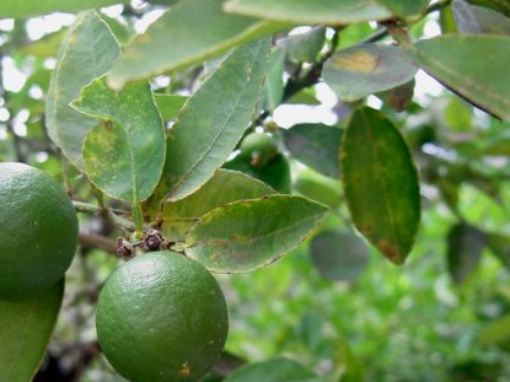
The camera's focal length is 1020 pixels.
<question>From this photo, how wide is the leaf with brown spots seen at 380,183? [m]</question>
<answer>0.027 metres</answer>
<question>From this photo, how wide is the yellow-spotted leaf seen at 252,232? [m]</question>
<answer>0.021 metres</answer>
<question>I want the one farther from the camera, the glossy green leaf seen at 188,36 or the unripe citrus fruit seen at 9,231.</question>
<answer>the unripe citrus fruit</answer>
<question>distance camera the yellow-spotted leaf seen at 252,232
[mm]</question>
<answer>318 millimetres</answer>
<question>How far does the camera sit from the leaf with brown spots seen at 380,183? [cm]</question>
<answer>36.4 centimetres</answer>
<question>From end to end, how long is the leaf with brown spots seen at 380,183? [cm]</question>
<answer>5.8 centimetres</answer>
